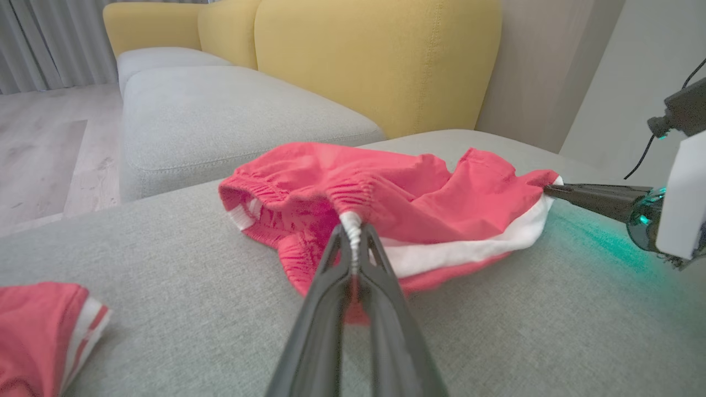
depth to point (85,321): 13 centimetres
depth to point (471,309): 18 centimetres
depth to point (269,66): 127 centimetres
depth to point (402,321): 6 centimetres
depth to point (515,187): 29 centimetres
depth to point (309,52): 96 centimetres
